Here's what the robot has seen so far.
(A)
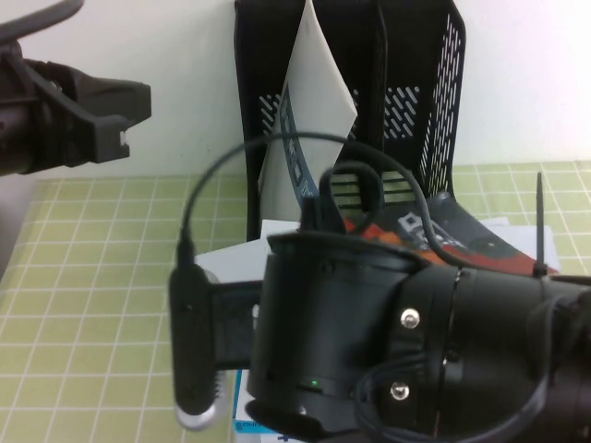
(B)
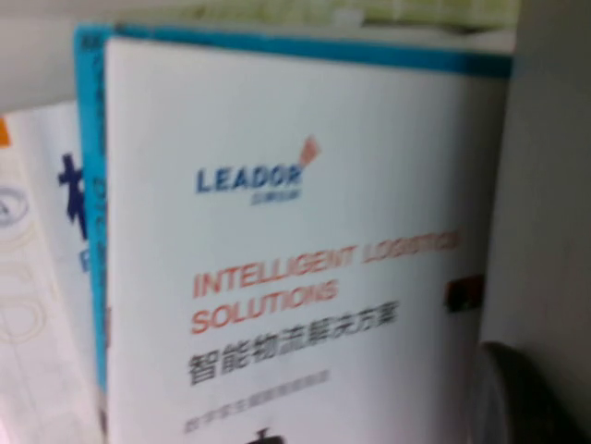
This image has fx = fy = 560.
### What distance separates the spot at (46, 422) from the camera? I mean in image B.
0.169 m

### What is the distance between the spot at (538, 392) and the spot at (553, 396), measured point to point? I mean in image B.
0.003 m

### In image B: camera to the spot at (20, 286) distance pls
0.156 m

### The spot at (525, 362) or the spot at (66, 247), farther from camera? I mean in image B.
the spot at (66, 247)

